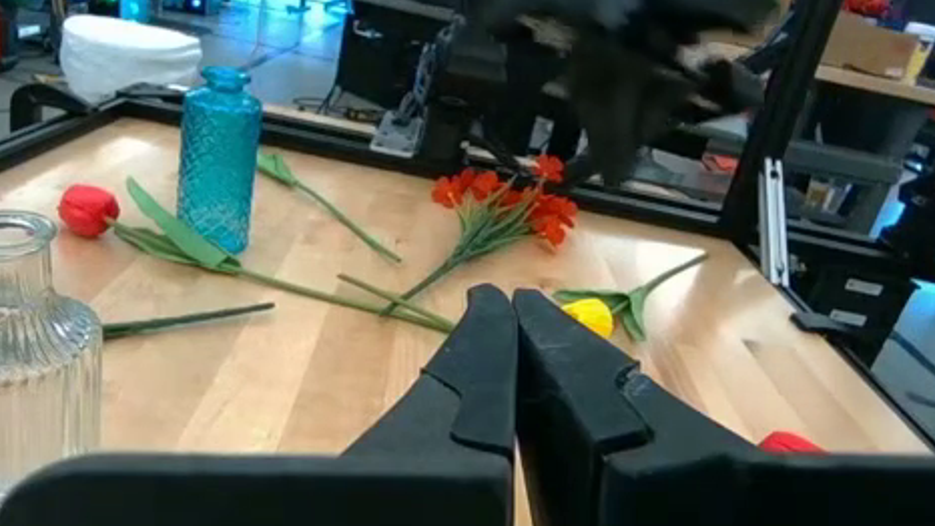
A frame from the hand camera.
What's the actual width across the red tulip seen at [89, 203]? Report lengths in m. 0.035m.
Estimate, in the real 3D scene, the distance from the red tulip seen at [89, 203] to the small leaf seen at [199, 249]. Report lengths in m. 0.090m.
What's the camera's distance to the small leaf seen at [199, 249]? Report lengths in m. 0.480m.
